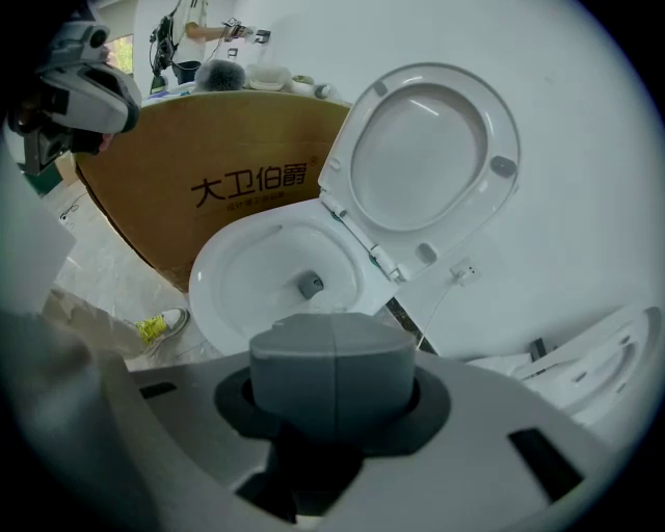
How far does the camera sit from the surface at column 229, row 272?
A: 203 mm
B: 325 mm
B
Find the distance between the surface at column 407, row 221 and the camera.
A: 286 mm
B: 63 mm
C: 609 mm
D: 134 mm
A
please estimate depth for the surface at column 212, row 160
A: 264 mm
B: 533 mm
A
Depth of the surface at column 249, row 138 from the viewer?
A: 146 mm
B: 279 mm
B
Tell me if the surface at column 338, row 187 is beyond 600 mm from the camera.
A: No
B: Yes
A
